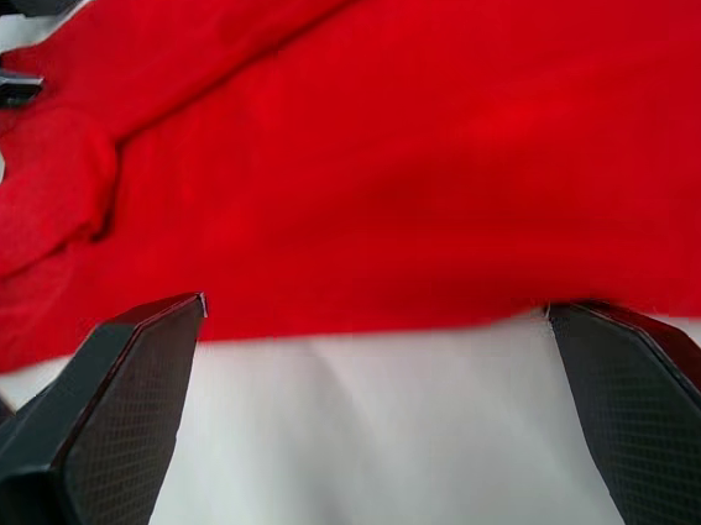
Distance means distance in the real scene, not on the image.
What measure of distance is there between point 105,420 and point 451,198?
81mm

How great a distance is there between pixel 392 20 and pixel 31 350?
22.1 cm

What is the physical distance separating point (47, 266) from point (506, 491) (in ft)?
0.75

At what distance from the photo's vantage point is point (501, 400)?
107 millimetres

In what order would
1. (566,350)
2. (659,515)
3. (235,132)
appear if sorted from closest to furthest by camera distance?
(659,515)
(566,350)
(235,132)

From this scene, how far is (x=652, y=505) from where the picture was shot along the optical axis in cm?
6.8

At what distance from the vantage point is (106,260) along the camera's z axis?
0.676ft

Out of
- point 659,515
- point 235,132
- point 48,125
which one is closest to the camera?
point 659,515

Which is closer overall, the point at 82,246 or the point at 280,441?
the point at 280,441

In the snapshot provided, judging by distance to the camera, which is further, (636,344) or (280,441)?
(280,441)

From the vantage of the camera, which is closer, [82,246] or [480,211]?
[480,211]

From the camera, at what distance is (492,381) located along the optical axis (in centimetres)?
10.9

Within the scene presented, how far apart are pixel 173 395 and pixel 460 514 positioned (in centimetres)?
6.9

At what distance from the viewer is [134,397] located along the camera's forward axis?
69 mm

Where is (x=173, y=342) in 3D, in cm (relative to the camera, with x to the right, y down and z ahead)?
(-3.1, 1.4, 8.5)

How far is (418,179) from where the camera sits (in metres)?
0.12

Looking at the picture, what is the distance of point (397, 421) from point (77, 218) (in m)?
0.18

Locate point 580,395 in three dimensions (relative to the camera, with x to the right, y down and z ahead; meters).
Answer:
(0.042, 0.024, 0.087)

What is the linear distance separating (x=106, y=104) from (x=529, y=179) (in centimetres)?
23.4

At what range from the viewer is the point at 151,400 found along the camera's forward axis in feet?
0.24

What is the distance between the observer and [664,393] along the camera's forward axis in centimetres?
6.5

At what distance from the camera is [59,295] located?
0.22 metres

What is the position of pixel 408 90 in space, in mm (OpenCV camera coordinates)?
(16, -47, 131)
